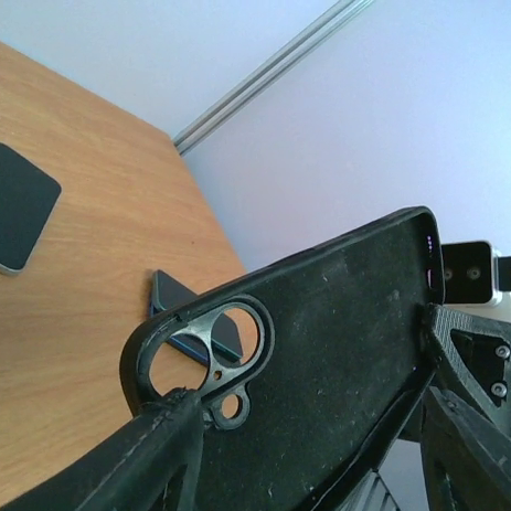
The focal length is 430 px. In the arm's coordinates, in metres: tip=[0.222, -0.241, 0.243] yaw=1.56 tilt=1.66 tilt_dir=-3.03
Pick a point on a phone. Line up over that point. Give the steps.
Phone: pixel (9, 195)
Going straight down, the gripper lands at: (208, 478)
Offset right in the image ≈ -0.167 m
Offset up in the image ≈ 0.300 m
Image right, in the arm's axes = (cos(yaw), sin(yaw)) = (cos(1.56), sin(1.56)) = (0.011, 1.000)
Image up, in the arm's axes = (-sin(yaw), cos(yaw)) = (-1.000, 0.011)
Move = offset right * image right + offset up * image up = -0.167 * (0.011, 1.000) + 0.300 * (-1.000, 0.011) = (-0.302, -0.164) m
Goal = tip + move = (0.222, -0.241) + (-0.302, -0.164) = (-0.080, -0.405) m
Length of the move = sqrt((-0.302)^2 + (-0.164)^2) = 0.344 m
Lined up before moving (within 0.02 m)? 0.344 >= 0.02, so no
